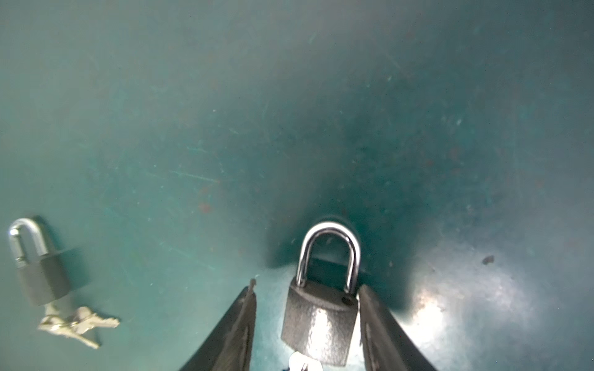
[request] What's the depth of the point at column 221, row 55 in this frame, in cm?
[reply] Around 9.8 cm
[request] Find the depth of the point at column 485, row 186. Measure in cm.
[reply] Around 8.0 cm
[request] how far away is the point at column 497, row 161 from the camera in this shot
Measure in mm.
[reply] Around 78 mm
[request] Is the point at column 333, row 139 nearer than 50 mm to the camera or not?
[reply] No
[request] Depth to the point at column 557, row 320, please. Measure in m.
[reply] Around 0.080 m
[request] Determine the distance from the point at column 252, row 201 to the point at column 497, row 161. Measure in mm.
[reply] Around 103 mm
